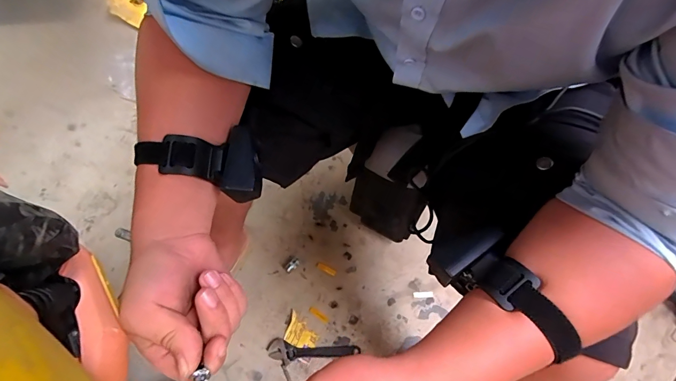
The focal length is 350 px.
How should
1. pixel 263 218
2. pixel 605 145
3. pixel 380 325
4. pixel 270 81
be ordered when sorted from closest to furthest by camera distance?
pixel 605 145 < pixel 270 81 < pixel 380 325 < pixel 263 218

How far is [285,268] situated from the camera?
2.858 ft

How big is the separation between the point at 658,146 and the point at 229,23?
13.75 inches

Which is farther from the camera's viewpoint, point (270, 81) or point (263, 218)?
point (263, 218)

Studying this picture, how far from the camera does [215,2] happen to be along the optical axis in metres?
0.311

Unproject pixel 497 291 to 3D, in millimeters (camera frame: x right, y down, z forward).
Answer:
(123, 78, 270)

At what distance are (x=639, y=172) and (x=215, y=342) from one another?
12.39 inches

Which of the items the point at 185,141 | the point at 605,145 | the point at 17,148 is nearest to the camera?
the point at 605,145

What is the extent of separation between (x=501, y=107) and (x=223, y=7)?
12.25 inches

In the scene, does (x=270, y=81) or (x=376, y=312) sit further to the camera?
(x=376, y=312)

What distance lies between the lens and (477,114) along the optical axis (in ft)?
1.363

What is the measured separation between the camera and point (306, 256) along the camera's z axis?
0.901 meters

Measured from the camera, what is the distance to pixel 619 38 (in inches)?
8.58

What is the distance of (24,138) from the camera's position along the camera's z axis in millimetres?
1143

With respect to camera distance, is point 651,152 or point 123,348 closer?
point 651,152

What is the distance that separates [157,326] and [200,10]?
0.890 ft

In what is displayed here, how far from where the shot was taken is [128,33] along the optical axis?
1434 mm

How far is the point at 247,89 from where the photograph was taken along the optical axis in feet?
1.228

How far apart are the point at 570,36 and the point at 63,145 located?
133.8cm

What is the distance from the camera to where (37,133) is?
3.873 feet

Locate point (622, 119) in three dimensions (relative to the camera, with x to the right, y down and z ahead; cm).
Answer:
(19.2, -4.8, 23.7)

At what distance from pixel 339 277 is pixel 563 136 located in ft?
2.033

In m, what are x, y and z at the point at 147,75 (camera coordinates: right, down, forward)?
(-0.175, -0.105, 0.320)
